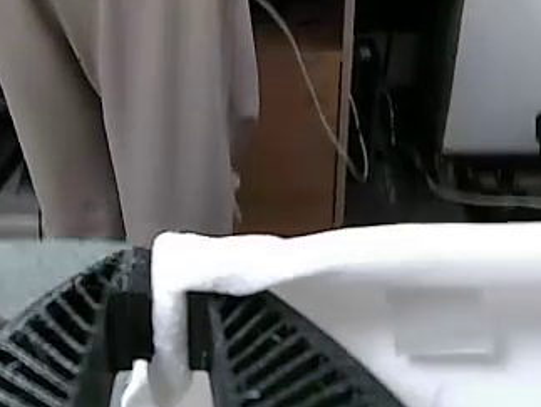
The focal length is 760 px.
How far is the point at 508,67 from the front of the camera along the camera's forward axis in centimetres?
177.4

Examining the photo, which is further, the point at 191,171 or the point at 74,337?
the point at 191,171

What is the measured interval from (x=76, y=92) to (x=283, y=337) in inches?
28.74

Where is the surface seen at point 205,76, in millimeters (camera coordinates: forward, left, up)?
(754, 65, 127)

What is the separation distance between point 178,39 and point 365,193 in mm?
1129

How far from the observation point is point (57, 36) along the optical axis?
74.7 centimetres

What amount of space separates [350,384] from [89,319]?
0.129 feet

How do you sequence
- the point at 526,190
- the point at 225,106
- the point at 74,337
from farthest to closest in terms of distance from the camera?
the point at 526,190 → the point at 225,106 → the point at 74,337

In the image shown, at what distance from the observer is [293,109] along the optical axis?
4.148 feet

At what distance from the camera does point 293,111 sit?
49.86 inches

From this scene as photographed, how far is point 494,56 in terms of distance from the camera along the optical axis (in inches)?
69.40

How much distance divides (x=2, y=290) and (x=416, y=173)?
140.2cm

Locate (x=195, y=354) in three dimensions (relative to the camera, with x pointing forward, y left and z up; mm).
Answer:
(126, 12, -24)

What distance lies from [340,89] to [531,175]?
72.7 centimetres

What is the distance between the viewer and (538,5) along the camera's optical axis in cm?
168.3

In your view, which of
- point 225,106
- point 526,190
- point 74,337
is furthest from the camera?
point 526,190

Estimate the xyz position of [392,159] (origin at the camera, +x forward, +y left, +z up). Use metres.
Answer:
(1.890, -0.295, 0.107)

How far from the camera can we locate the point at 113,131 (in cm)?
79.4

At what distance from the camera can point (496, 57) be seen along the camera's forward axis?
176.4cm

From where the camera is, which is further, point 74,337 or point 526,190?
point 526,190

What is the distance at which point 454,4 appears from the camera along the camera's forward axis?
5.521 feet

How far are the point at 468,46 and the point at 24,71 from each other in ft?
4.07
